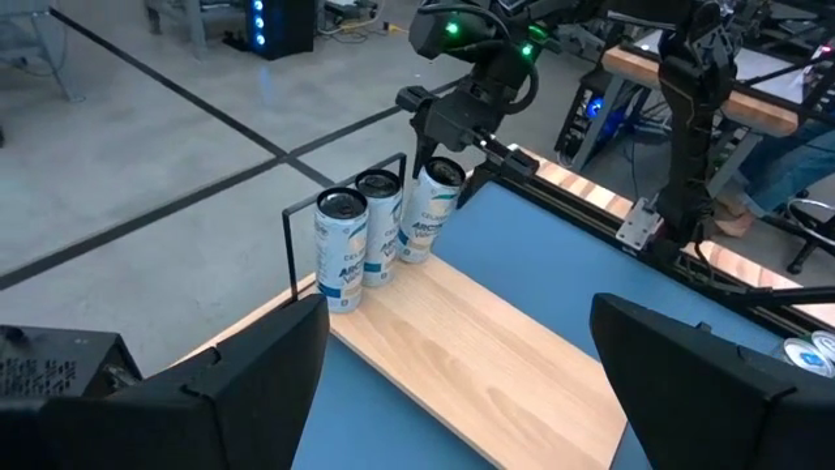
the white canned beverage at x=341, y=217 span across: 0.051 m
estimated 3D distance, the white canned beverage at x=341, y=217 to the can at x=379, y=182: 0.079 m
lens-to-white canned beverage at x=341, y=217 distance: 0.440 m
